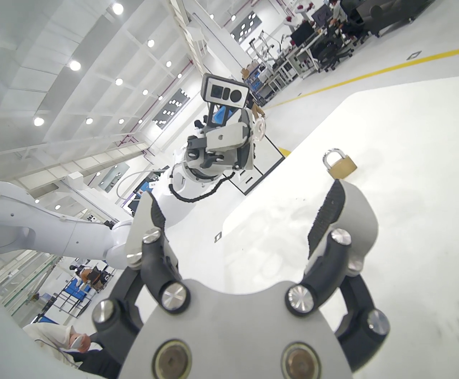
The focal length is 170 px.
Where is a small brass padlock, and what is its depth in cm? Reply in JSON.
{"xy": [340, 163], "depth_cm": 30.2}
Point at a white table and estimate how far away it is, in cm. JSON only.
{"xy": [402, 150], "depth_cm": 25.4}
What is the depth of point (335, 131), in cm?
44.3
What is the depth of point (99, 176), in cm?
507.2
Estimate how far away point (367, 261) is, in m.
0.19
